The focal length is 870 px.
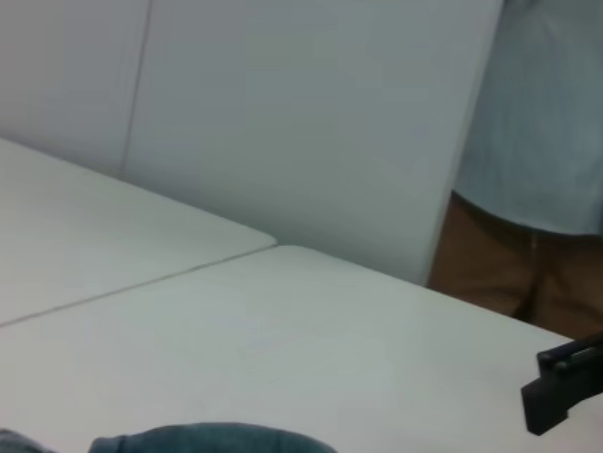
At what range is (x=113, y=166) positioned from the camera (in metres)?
1.020

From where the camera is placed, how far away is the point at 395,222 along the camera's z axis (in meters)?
0.903

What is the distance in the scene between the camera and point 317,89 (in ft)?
2.995

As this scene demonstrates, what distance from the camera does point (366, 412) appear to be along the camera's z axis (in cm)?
53.9

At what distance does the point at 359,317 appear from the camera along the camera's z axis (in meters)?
0.703

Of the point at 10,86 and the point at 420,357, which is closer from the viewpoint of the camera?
the point at 420,357

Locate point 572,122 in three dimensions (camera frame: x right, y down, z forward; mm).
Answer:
(287, -112, 957)

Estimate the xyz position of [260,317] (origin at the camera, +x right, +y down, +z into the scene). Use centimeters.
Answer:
(-3.1, 6.9, 65.5)

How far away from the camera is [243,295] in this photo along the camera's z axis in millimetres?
697

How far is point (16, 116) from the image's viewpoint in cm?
106.4

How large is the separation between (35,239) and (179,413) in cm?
29.7

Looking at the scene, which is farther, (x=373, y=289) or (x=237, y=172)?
(x=237, y=172)

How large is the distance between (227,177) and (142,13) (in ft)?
0.705

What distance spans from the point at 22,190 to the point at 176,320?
12.68 inches

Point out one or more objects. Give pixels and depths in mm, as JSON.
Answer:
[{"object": "person", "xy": [597, 103], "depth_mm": 948}]

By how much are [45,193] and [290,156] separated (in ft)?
0.854

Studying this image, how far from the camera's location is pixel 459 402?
58.6 centimetres
